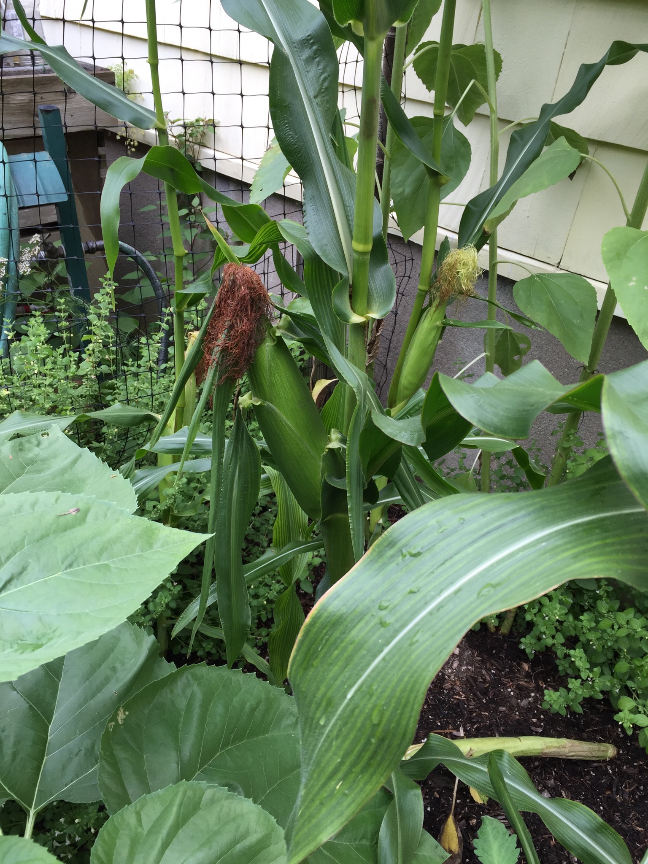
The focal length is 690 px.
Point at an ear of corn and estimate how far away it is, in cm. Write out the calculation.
Location: (289, 422)
Edges: (266, 337), (316, 520)
Size in the image = sqrt((316 - 266)^2 + (520 - 337)^2) = 190 px
True size ≈ 20.7 cm
Distance = focal length * true size / size in the image = 690 * 20.7 / 190 = 75.2 cm
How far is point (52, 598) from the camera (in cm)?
38.5
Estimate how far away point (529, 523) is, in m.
0.48
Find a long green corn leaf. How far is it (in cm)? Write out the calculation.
Location: (213, 493)
Edges: (190, 652), (195, 343)
Size in the image = sqrt((195 - 190)^2 + (652 - 343)^2) = 309 px
True size ≈ 33.3 cm
Distance = focal length * true size / size in the image = 690 * 33.3 / 309 = 74.4 cm
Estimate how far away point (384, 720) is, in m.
0.44
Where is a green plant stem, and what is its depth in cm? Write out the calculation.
Location: (363, 202)
Edges: (346, 423), (370, 29)
Size in the image = sqrt((370 - 346)^2 + (423 - 29)^2) = 395 px
True size ≈ 36.6 cm
Distance = focal length * true size / size in the image = 690 * 36.6 / 395 = 63.9 cm
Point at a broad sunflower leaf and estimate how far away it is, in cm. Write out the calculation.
Location: (203, 740)
Edges: (101, 741), (298, 738)
Size in the image = sqrt((298 - 101)^2 + (741 - 738)^2) = 197 px
True size ≈ 16.8 cm
Distance = focal length * true size / size in the image = 690 * 16.8 / 197 = 58.8 cm
